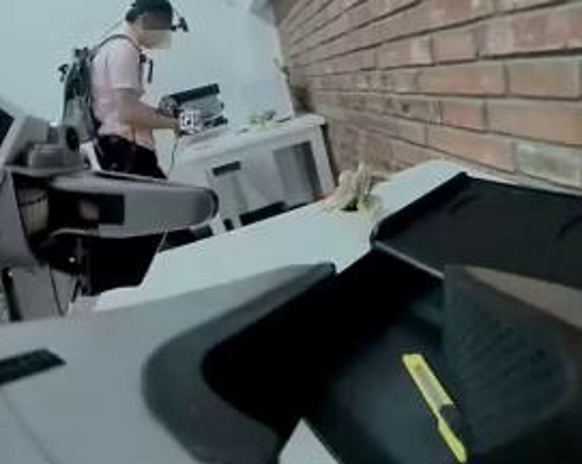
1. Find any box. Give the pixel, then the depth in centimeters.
(565, 239), 18 centimetres
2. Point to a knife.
(434, 404)
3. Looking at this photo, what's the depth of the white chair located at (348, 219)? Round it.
white chair not found
